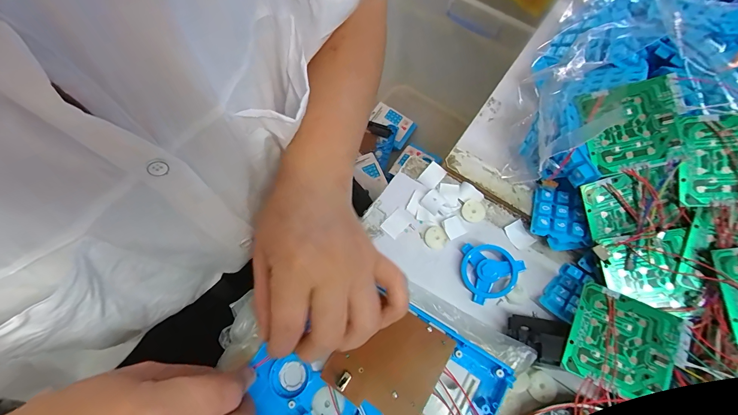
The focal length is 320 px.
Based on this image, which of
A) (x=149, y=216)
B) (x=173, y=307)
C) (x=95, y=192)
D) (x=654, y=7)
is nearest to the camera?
(x=95, y=192)

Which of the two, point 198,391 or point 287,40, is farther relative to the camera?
point 287,40

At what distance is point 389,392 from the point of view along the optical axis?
227 mm

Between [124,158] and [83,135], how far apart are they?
0.82 inches

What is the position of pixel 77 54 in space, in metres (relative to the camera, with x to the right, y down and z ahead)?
(-0.138, -0.072, 0.151)

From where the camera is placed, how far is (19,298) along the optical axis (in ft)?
0.60

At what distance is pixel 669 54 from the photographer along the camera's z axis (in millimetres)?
296

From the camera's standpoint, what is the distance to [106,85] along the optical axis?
165mm

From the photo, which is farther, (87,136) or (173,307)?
(173,307)

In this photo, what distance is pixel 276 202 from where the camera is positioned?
20.9 centimetres

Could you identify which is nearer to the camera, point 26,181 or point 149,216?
point 26,181

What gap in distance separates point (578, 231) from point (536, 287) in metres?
0.06

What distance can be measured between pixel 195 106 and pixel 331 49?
14.0 cm

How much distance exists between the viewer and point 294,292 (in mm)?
186

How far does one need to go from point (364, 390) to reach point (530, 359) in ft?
0.44

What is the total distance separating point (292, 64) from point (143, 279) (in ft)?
0.62

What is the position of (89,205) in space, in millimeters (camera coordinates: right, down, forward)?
(-148, -1, 170)

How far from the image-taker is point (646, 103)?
269mm

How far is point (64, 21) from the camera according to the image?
13.9 centimetres

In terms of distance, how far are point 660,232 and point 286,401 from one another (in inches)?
12.76

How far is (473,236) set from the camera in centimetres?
31.8

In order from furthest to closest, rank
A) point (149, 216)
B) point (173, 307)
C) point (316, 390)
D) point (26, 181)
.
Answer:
point (173, 307), point (316, 390), point (149, 216), point (26, 181)

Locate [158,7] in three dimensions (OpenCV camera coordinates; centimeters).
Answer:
(-10.5, -9.9, 15.9)
